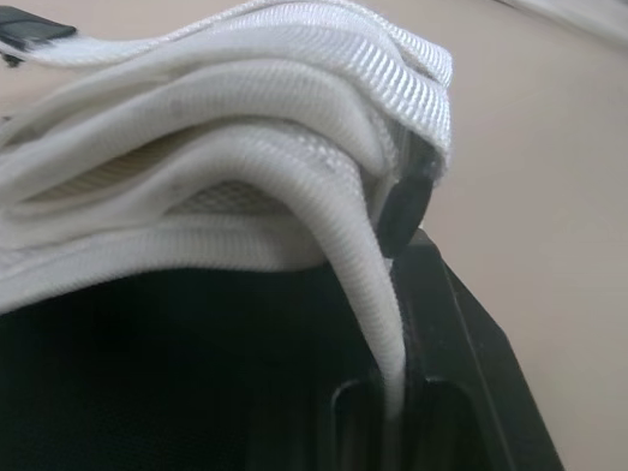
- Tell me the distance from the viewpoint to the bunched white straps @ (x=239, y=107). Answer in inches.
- 2.2 inches
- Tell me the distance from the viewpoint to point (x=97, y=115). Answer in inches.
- 2.4 inches
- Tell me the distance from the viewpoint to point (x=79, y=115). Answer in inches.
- 2.6 inches
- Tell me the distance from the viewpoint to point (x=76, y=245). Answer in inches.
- 2.5 inches
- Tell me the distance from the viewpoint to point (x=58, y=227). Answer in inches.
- 2.6 inches
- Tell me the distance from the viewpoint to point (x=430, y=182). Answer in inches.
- 2.4 inches
